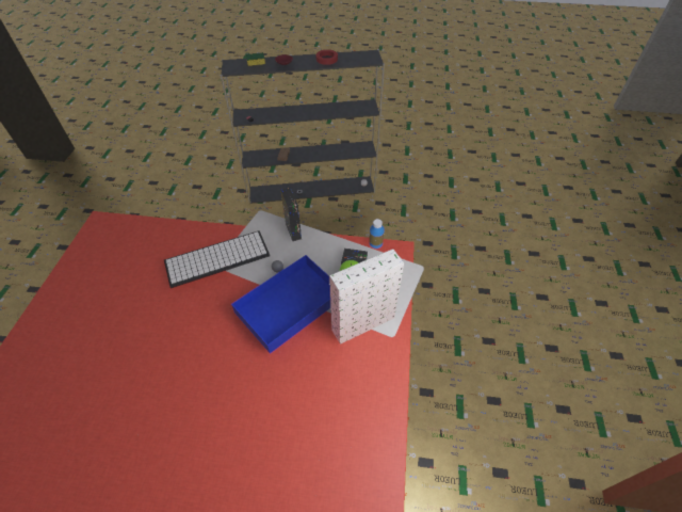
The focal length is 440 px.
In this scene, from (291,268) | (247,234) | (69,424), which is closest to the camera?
(69,424)

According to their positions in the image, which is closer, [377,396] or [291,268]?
[377,396]

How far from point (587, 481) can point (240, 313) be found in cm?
156.5

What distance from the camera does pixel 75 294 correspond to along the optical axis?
1502 millimetres

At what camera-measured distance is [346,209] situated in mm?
2793

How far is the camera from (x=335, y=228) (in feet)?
8.821

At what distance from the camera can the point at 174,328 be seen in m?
1.419

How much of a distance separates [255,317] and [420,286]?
1211mm

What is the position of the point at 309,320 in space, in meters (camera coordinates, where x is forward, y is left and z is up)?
(1.410, 0.101, -0.207)

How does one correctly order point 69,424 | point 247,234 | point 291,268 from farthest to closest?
point 247,234, point 291,268, point 69,424

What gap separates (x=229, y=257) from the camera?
62.22 inches

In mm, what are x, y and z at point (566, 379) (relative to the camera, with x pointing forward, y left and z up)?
(2073, -1062, -580)

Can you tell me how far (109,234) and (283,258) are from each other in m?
0.688

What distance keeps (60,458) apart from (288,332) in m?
0.684

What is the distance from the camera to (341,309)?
122.9 cm

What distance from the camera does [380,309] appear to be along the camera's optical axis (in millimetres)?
1346

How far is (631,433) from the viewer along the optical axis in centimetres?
191.5

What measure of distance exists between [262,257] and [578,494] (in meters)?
1.569

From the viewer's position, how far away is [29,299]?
2.372 metres

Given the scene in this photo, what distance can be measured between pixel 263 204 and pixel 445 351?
1451 millimetres

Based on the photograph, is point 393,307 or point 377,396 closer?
point 377,396

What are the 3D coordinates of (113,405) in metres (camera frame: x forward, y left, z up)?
(1.259, 0.651, -0.429)

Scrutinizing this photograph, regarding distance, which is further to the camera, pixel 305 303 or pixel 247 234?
pixel 247 234
